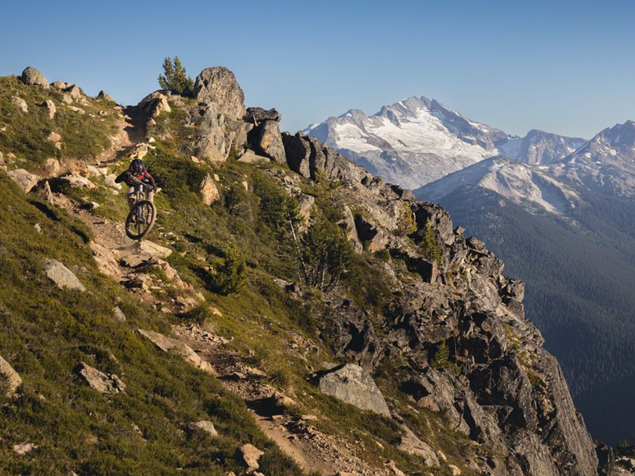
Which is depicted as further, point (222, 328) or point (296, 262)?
point (296, 262)

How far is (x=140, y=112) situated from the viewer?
252 ft

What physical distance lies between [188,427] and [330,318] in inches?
1270

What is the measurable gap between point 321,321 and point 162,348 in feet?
89.8

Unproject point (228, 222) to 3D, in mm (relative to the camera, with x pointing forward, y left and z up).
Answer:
(61331, 12192, 2075)

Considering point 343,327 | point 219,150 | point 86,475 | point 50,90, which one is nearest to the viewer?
point 86,475

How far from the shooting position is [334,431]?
2166 centimetres

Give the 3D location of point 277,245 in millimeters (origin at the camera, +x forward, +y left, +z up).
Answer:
(66637, 5963, -1118)

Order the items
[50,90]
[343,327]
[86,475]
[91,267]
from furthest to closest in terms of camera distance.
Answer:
[50,90] → [343,327] → [91,267] → [86,475]

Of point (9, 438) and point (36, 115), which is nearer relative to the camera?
point (9, 438)

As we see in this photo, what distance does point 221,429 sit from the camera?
17.5m

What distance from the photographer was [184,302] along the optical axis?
28097 mm

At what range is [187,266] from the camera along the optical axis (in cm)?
3653

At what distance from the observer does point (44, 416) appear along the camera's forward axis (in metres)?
13.1

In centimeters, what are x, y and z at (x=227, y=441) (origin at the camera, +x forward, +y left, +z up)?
(1655, 336, -753)

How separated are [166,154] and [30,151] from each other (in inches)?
851

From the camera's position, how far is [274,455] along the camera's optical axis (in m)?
16.8

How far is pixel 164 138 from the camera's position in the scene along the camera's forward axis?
68.7 metres

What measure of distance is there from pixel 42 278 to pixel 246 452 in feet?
41.2

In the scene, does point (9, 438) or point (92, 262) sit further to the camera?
point (92, 262)

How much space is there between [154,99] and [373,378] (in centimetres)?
6018

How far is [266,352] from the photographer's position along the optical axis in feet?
88.1

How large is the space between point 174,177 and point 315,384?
39.0 metres
